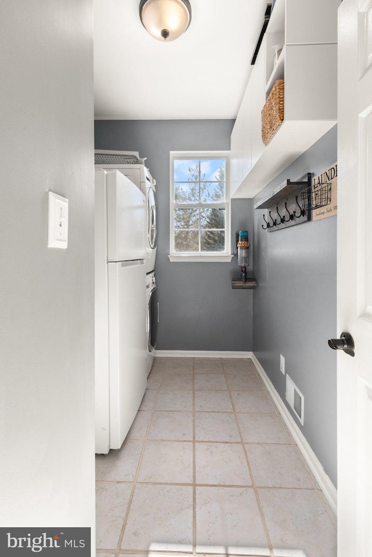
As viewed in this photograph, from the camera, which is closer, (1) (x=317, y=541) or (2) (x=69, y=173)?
(2) (x=69, y=173)

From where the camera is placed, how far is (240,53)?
91.3 inches

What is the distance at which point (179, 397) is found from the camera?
2.52 m

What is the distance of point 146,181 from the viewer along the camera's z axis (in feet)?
8.86

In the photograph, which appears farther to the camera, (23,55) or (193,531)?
(193,531)

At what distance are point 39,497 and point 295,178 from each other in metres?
1.99

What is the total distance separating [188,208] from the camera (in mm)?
3531

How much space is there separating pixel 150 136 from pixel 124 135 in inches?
11.3

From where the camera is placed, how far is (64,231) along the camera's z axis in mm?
710

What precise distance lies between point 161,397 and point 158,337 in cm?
104

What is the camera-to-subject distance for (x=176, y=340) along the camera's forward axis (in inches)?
139

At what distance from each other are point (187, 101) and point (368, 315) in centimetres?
292

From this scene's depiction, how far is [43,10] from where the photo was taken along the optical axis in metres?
0.60

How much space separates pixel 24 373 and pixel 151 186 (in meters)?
2.66

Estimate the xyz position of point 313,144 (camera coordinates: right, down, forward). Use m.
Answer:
(0.70, -0.74, 1.68)

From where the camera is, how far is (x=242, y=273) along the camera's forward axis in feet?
10.9

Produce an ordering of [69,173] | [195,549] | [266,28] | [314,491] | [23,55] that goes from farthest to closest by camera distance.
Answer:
[266,28]
[314,491]
[195,549]
[69,173]
[23,55]

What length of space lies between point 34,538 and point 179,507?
1032 mm

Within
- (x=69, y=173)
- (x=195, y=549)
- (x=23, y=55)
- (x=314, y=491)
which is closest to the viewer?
(x=23, y=55)

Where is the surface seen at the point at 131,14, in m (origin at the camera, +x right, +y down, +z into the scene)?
(-0.35, -1.68, 1.94)

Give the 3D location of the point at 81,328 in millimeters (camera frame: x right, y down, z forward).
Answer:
(-287, 136, 838)

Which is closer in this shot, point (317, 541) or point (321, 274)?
point (317, 541)

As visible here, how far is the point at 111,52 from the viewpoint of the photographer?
90.5 inches
